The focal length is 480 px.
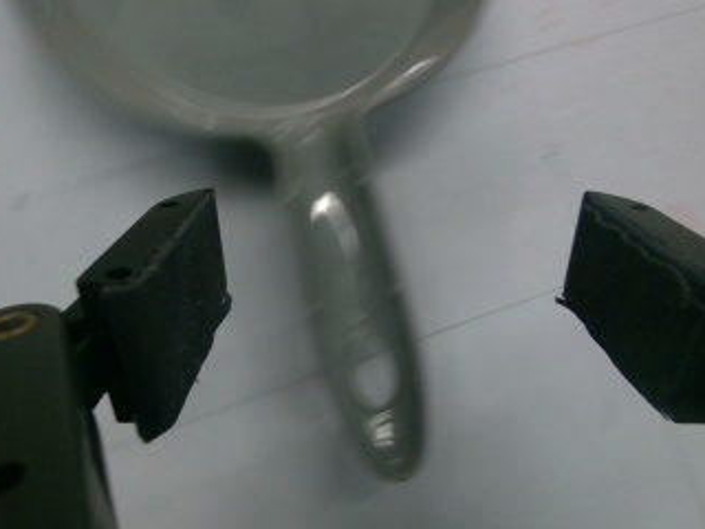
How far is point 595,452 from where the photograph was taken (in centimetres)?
16.1

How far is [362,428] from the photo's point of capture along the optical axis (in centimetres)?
16.0

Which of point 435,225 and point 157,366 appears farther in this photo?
point 435,225

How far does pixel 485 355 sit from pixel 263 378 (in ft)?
0.253

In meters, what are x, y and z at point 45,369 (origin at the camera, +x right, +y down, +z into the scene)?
(-0.040, 0.014, 0.063)

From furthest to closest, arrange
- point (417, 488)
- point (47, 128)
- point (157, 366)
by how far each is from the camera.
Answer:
point (47, 128) → point (417, 488) → point (157, 366)

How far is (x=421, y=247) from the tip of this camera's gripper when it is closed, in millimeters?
68

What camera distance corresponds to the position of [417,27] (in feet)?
0.621

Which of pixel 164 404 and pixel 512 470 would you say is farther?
pixel 512 470

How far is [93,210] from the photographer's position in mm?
173

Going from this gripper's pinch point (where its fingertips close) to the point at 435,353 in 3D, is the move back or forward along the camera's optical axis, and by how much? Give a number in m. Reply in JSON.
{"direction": "forward", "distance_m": 0.058}

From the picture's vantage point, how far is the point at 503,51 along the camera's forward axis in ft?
0.618

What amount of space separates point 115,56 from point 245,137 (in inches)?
2.33

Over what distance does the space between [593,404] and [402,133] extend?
12.0 cm

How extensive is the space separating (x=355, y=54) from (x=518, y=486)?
0.553 feet

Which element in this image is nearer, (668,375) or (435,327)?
(668,375)

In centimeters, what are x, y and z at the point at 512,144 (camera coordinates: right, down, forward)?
(6.2, -4.6, 18.1)

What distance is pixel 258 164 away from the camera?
0.583 feet

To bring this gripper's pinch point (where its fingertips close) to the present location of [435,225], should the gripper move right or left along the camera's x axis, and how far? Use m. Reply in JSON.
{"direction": "right", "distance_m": 0.022}

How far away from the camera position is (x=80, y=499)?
4.7 cm

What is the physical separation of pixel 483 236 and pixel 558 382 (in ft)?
0.189

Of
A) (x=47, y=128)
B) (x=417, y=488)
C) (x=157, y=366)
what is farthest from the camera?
(x=47, y=128)

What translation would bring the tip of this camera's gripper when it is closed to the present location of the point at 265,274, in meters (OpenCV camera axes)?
(-0.039, 0.008, 0.062)

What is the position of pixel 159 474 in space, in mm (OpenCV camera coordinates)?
(-62, 68, 156)

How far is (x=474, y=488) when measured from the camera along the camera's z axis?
158 millimetres

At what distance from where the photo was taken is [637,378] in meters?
0.086

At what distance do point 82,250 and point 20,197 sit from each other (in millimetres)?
30
